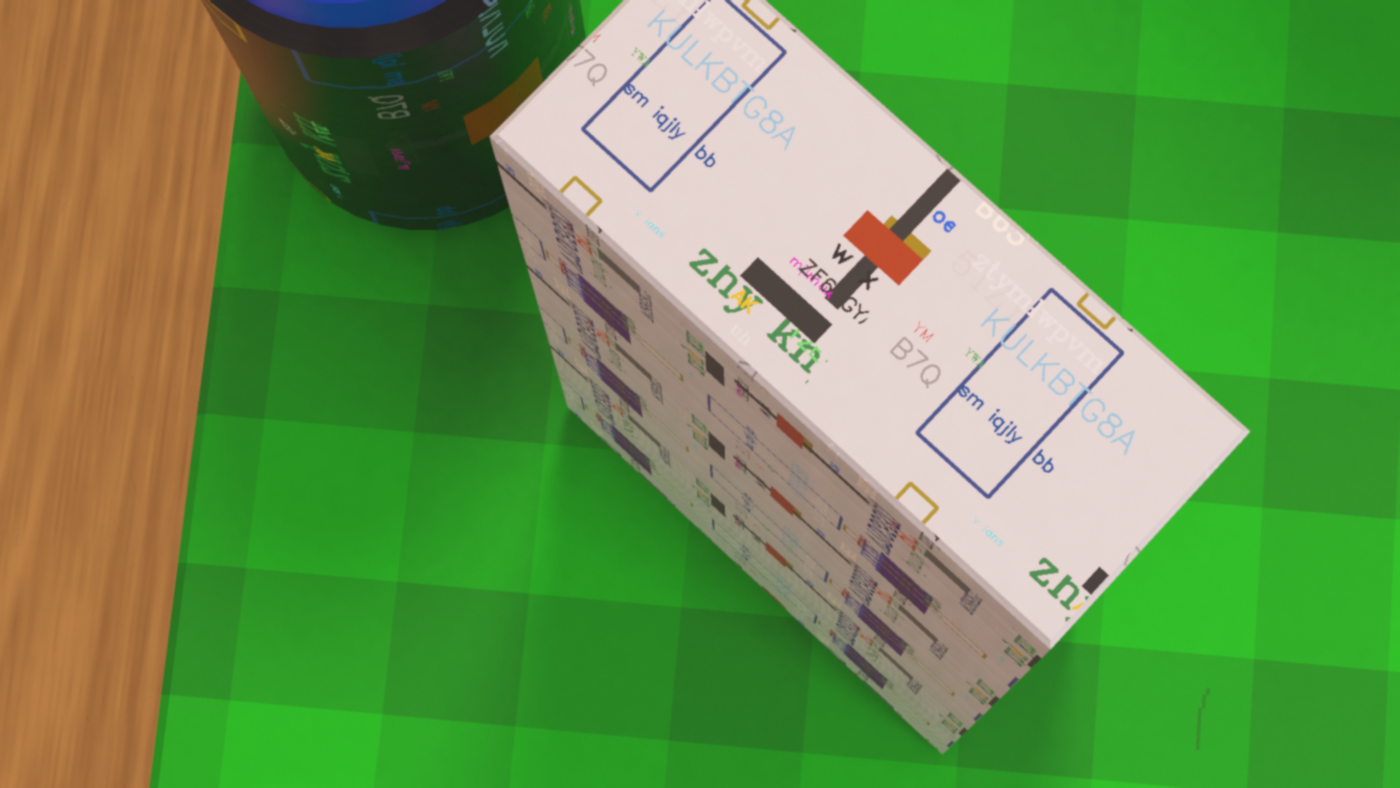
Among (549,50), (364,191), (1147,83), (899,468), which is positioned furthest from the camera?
(1147,83)

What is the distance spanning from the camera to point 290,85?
1.479 ft

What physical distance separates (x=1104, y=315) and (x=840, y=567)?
8.6cm

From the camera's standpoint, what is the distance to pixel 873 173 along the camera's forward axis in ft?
1.158

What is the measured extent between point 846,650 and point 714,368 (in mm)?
144

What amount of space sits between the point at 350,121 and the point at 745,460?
0.097m

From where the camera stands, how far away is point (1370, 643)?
0.519 metres

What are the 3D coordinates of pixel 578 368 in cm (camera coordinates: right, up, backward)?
(-2.0, 0.4, -47.1)

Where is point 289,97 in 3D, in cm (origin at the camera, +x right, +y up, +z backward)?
(-6.5, 4.7, -46.0)

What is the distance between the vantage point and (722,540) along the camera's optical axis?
1.673 feet

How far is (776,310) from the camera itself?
0.350 metres

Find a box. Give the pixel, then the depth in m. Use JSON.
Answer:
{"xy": [841, 352], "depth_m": 0.349}

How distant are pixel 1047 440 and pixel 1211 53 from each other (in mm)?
213

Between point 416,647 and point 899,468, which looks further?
point 416,647

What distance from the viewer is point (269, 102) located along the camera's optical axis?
0.476 m

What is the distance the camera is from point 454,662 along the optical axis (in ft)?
1.706

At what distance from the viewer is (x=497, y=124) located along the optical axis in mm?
481

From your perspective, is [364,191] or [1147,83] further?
[1147,83]
